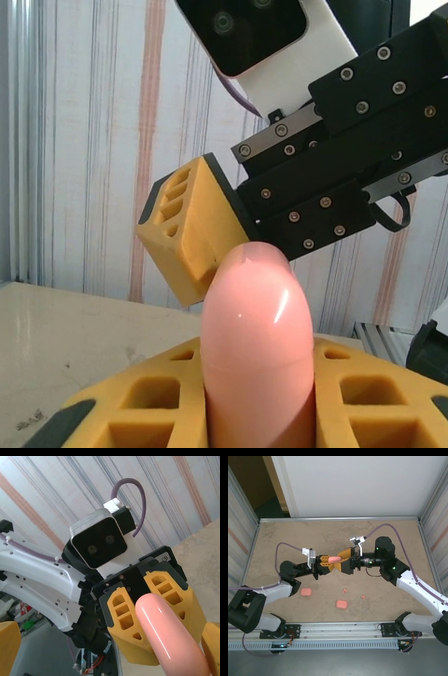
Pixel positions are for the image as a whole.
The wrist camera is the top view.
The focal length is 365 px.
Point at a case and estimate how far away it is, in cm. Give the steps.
Pixel: (255, 317)
Endpoints: (201, 347), (312, 344)
Apparent size = sqrt((312 - 201)**2 + (347 - 344)**2) = 111 px
Real size ~ 2.0 cm
Distance from the camera = focal length * real size / apparent size = 365 * 2.0 / 111 = 6.6 cm
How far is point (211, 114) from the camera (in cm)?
71.0
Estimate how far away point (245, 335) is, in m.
0.060
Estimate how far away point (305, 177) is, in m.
0.169
